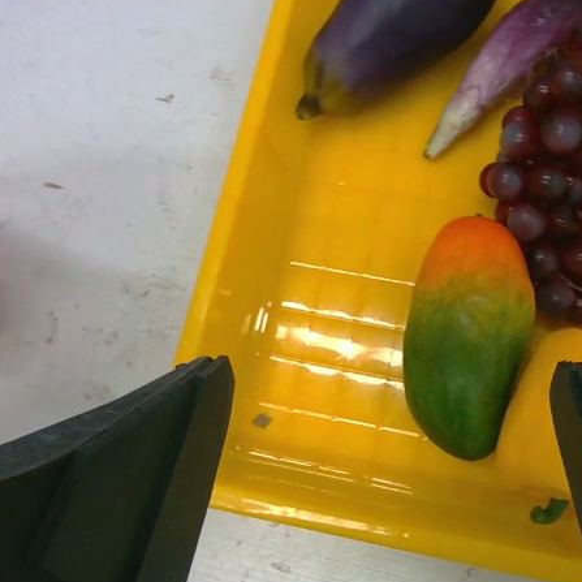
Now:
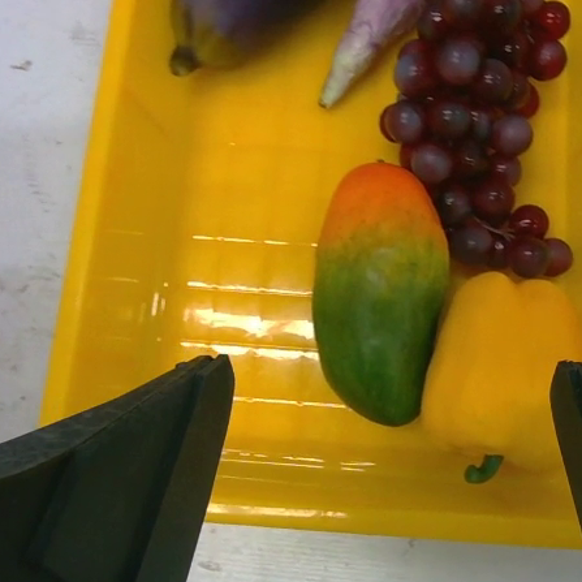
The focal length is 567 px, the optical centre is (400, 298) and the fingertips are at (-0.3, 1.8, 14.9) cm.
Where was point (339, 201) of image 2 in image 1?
[439, 248]
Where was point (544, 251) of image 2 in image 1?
out of view
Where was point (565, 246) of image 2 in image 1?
out of view
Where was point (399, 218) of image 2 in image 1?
[494, 270]
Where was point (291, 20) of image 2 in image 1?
[408, 77]
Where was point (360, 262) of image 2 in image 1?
[454, 306]
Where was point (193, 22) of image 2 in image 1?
[323, 75]
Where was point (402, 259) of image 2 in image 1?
[494, 309]
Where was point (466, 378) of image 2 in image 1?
[544, 424]
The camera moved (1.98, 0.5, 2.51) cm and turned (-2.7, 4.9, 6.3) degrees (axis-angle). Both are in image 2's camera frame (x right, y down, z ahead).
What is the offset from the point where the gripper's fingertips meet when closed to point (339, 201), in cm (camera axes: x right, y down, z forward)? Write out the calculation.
In image 1: (439, 248)
Lens distortion: small
With the camera's turn undone = (439, 248) rotated by (2.7, -4.9, -6.3) degrees = (383, 220)
Parallax in x = 383 - 339 = 44 px
Pixels from centre = 383 - 400 = -17 px
Depth = (focal length * move right - pixels from centre * move ahead) / parallax = (567 * 1.98 - (-17) * 2.51) / 44 = (1122.66 - (-42.67)) / 44 = 1165.33 / 44 = 26.5 cm
Right of the camera = (x - centre x) * depth / focal length = (339 - 400) * 26.5 / 567 = -2.9 cm
Down from the camera = (y - centre y) * depth / focal length = (201 - 298) * 26.5 / 567 = -4.5 cm
Offset = (right, down, depth) - fingertips = (-2.9, -4.5, 26.5) - (-0.3, 1.8, 14.9) = (-2.6, -6.3, 11.6) cm
Between the fingers? no
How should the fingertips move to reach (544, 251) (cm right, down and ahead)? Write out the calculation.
In image 1: out of view, so can't triangulate
Estimated depth ~ 27.1 cm
Right of the camera = (x - centre x) * depth / focal length = (544 - 400) * 27.1 / 567 = 6.9 cm
Down from the camera = (y - centre y) * depth / focal length = (251 - 298) * 27.1 / 567 = -2.2 cm
Offset = (right, down, depth) - fingertips = (6.9, -2.2, 27.1) - (-0.3, 1.8, 14.9) = (7.2, -4.0, 12.2) cm
Between the fingers? no
